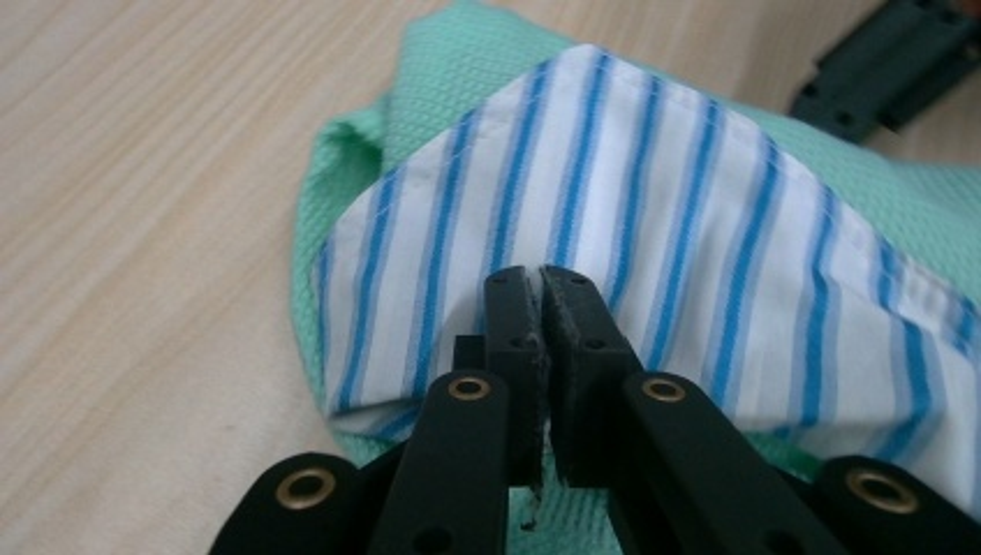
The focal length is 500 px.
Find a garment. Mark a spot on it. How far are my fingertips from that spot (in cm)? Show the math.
Where the fingertips would meet: pixel (533, 311), depth ≈ 11.4 cm
Garment: pixel (880, 287), depth ≈ 8.4 cm
Forward = object depth - fingertip depth = 8.4 - 11.4 = -3.0 cm
Right of the fingertips ≈ 5.6 cm
Down from the fingertips ≈ -0.6 cm
Total distance = √(forward² + right² + down²) = √((-3.0)² + 5.6² + (-0.6)²) = 6.4 cm
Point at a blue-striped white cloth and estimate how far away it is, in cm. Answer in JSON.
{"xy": [600, 176], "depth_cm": 9.7}
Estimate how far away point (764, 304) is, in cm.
8.6
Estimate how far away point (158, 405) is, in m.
0.115
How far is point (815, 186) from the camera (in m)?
0.089
